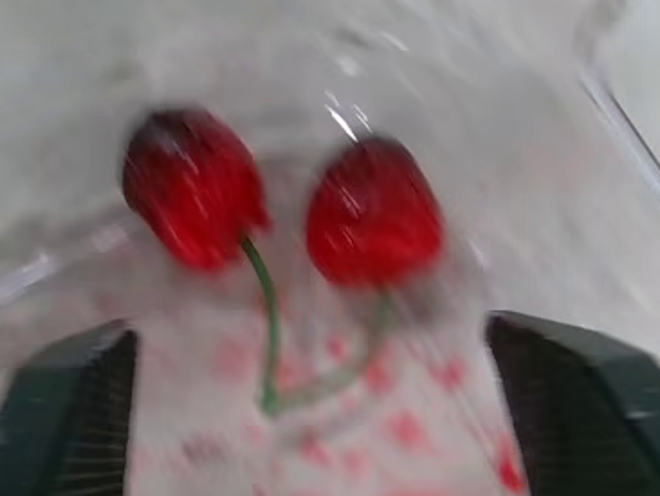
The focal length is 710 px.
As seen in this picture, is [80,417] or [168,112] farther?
[168,112]

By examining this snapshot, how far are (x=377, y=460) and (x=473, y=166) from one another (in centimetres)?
6.5

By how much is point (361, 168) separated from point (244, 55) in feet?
0.129

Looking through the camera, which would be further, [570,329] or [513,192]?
[513,192]

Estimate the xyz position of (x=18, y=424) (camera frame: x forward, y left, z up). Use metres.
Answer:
(0.066, 0.031, -0.017)

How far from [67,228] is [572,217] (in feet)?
0.348

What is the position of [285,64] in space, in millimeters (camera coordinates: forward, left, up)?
(157, 10, 40)

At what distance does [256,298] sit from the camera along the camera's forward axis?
0.472 feet

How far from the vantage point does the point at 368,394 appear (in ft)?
0.465

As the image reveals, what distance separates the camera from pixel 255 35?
15.8 cm

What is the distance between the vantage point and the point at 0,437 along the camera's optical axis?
0.213 feet

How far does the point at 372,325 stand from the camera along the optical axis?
0.477 ft

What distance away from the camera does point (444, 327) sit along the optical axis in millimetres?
147

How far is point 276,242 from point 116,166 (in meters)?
0.038

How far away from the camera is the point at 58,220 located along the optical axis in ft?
0.469

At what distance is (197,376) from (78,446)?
2.79 inches

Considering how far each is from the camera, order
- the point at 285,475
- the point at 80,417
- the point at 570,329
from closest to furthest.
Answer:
the point at 80,417
the point at 570,329
the point at 285,475

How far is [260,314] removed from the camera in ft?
0.470

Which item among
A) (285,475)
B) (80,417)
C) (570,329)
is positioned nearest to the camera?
(80,417)

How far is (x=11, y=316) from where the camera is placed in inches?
5.41

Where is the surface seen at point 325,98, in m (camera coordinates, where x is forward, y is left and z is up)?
(0.156, 0.001, 0.032)

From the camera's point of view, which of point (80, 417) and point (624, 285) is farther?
point (624, 285)
